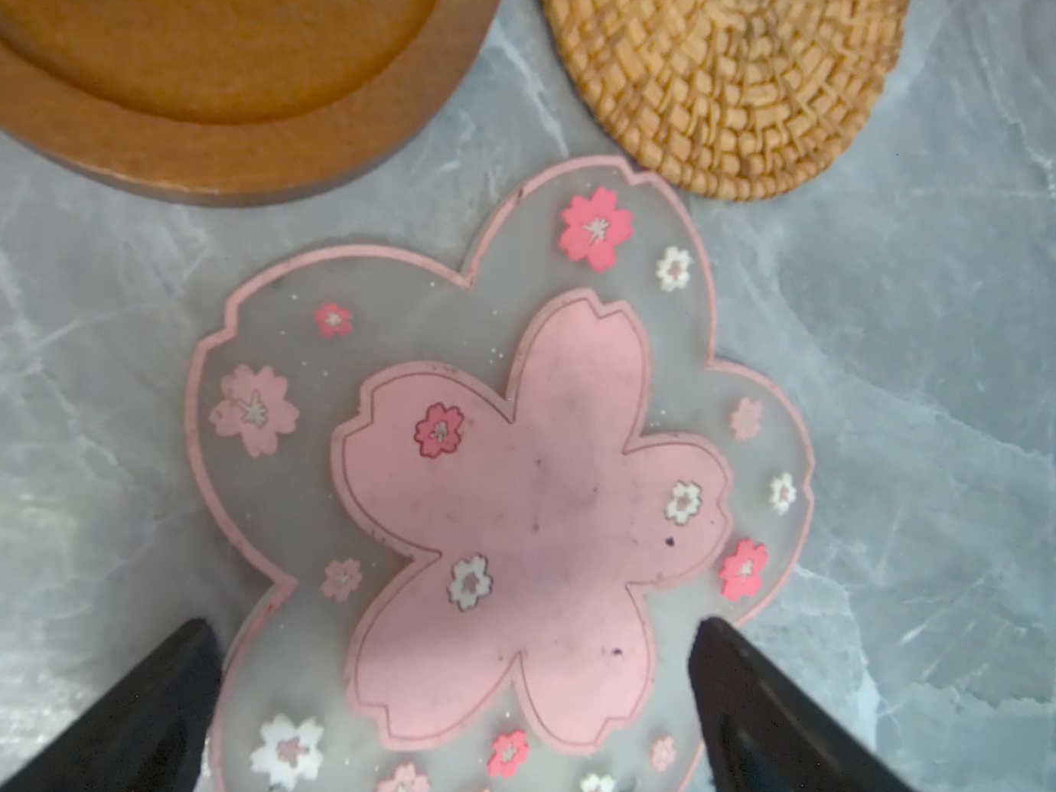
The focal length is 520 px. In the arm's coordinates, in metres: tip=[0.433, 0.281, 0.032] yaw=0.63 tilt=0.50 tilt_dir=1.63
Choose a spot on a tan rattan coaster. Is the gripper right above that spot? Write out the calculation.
Tan rattan coaster: pixel (724, 16)
Going straight down, the gripper lands at: (425, 598)
Gap right in the image ≈ 0.071 m
Gap up in the image ≈ 0.121 m
Image right, in the arm's axes = (cos(yaw), sin(yaw)) = (cos(0.63), sin(0.63)) = (0.808, 0.589)
Image up, in the arm's axes = (-sin(yaw), cos(yaw)) = (-0.589, 0.808)
Move = gap right × image right + gap up × image up = 0.071 × (0.808, 0.589) + 0.121 × (-0.589, 0.808) = (-0.014, 0.140) m
Goal = tip + move = (0.433, 0.281) + (-0.014, 0.140) = (0.419, 0.421) m
Distance to move = √((-0.014)² + 0.140²) = 0.141 m
Lined up (within 0.02 m)? 0.141 ≥ 0.02, so no
